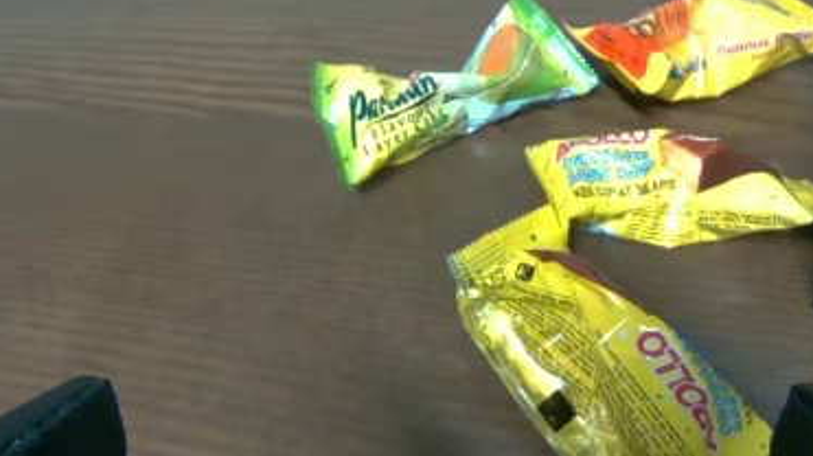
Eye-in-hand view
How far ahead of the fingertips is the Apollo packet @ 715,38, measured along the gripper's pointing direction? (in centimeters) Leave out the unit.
23.5

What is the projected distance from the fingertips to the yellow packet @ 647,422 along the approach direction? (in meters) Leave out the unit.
0.077

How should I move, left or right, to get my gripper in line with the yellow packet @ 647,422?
right

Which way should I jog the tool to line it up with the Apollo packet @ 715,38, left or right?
right

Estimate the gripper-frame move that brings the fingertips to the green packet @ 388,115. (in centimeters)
left by 2.1; down by 3.7; forward by 20.2

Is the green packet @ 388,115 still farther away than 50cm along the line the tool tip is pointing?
No

